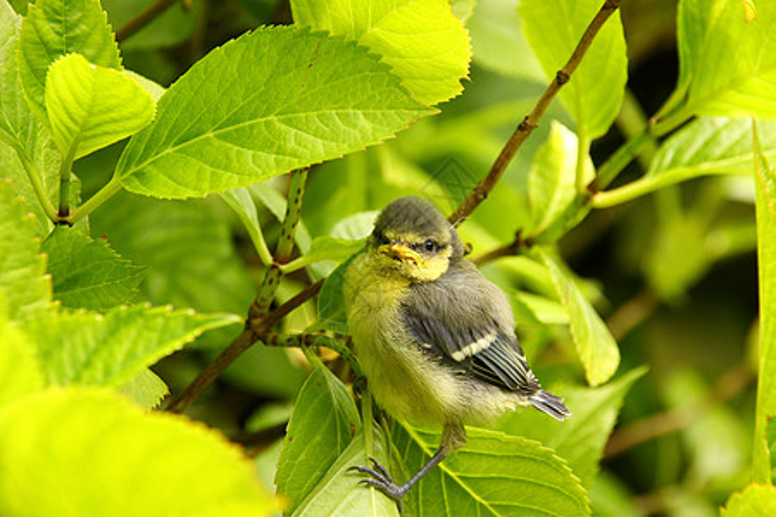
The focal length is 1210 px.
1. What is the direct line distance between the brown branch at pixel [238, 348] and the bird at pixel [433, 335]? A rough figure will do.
3 in
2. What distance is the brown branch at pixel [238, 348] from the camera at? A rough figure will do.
14 in
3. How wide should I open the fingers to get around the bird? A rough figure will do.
2 in
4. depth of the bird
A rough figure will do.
16 in
